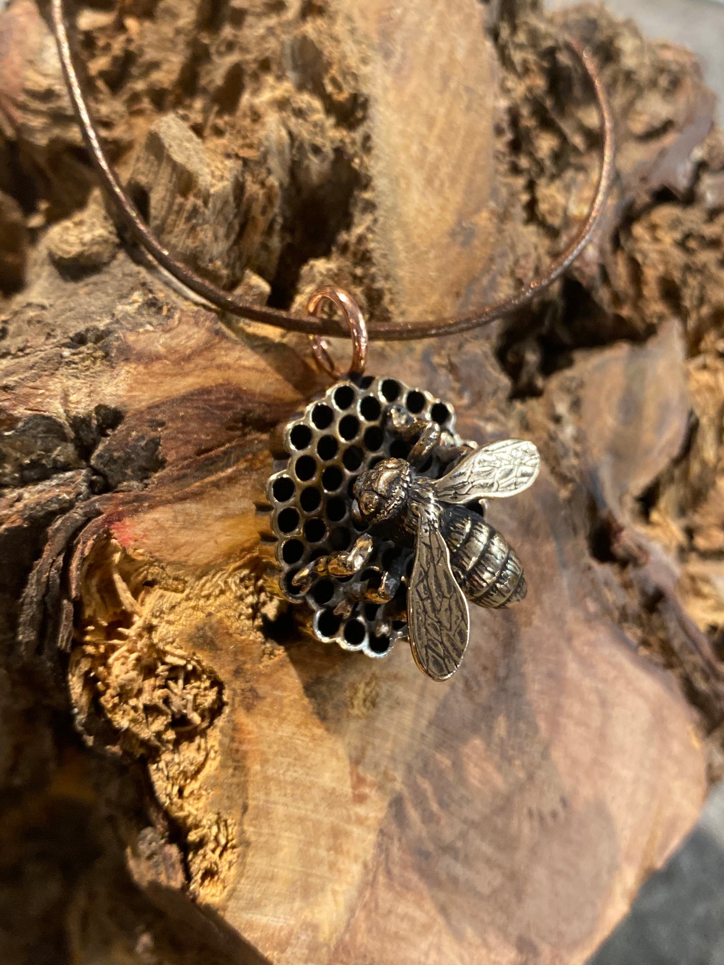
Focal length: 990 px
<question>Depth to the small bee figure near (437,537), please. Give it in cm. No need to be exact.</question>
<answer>8</answer>
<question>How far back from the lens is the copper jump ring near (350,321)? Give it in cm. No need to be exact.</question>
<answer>8</answer>
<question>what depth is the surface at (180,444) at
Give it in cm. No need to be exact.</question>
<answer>8</answer>
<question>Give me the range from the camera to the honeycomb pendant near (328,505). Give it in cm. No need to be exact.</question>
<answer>8</answer>
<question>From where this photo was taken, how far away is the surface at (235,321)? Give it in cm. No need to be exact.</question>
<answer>8</answer>
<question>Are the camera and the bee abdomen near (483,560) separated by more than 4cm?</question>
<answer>yes</answer>
